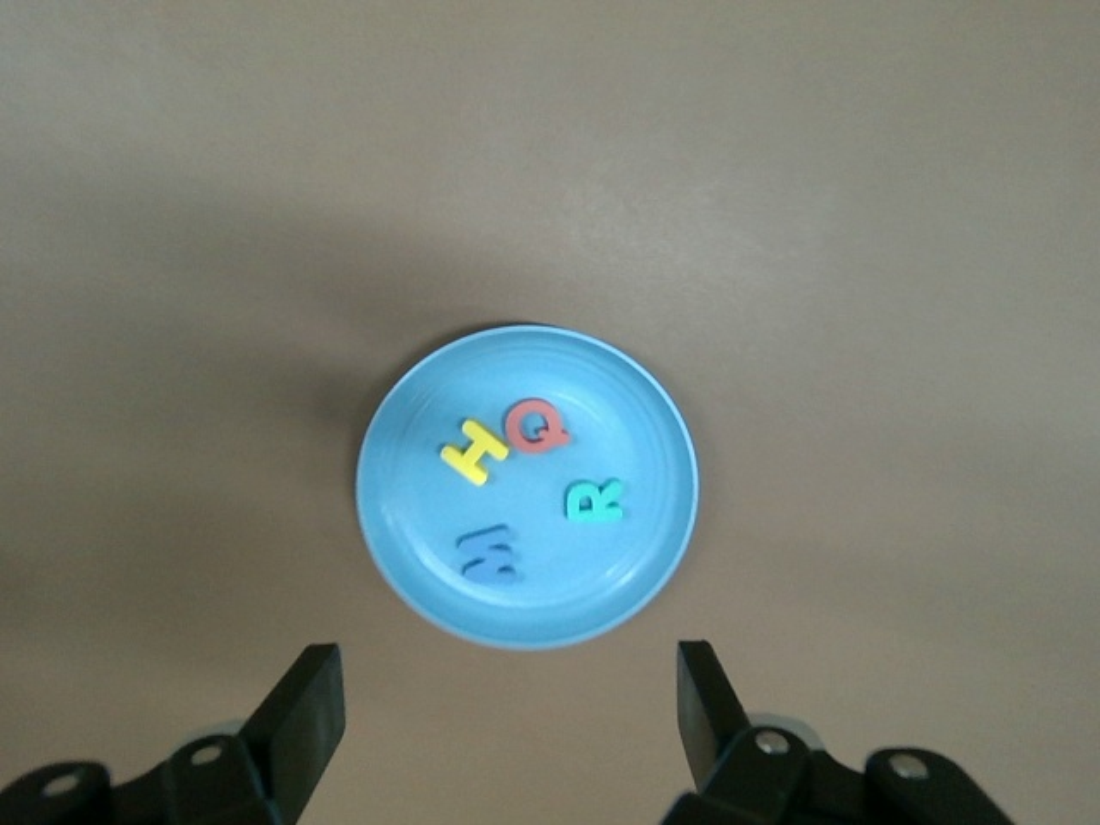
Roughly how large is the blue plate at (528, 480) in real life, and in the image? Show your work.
Actual size ≈ 19.7 cm
Edge pixels: (410, 605), (645, 370)
Size in the image = √((645 - 410)² + (605 - 370)²) = 332 px
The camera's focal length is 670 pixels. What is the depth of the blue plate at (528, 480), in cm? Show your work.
Depth = focal length × actual size / size in the image = 670 × 19.7 / 332 = 39.8 cm
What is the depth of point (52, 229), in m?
0.36
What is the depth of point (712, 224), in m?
0.37
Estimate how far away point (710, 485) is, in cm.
41.0
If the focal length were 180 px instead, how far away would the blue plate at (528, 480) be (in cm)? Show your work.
Depth = focal length × actual size / size in the image = 180 × 19.7 / 332 = 10.7 cm
